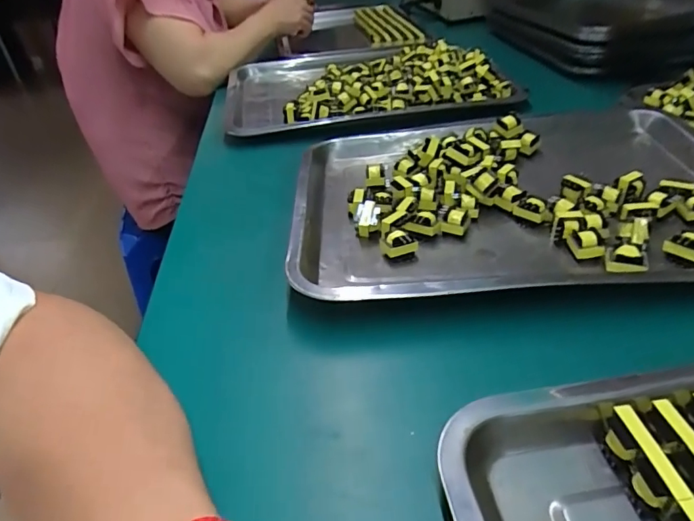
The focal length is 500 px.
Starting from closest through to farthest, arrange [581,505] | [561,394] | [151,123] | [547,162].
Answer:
[581,505] < [561,394] < [547,162] < [151,123]

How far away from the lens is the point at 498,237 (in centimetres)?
41.3

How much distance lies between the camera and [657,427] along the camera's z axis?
23.9 cm

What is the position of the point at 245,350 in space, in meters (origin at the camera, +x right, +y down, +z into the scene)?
(-0.084, 0.075, 0.415)

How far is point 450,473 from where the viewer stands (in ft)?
0.754

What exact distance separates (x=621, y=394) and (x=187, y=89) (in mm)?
796

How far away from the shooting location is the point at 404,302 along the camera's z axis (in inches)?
12.90

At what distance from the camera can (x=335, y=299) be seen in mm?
328

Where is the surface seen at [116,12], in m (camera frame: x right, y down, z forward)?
(-0.372, -0.400, 0.805)

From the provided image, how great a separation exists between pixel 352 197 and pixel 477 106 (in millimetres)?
269

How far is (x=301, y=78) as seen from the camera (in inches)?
33.29

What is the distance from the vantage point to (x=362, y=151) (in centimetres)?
55.3

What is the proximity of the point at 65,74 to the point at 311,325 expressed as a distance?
3.147 ft

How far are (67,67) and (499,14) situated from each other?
2.893 feet

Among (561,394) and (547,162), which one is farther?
(547,162)

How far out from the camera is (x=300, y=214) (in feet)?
1.364

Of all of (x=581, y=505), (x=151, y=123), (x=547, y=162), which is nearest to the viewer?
(x=581, y=505)

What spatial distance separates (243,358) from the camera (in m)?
0.409

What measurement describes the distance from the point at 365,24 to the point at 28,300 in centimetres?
96.6

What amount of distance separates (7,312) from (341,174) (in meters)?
0.341

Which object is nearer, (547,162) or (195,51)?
(547,162)

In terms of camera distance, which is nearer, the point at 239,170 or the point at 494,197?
the point at 494,197

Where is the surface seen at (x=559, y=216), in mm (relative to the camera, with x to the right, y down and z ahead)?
(168, -34, 394)
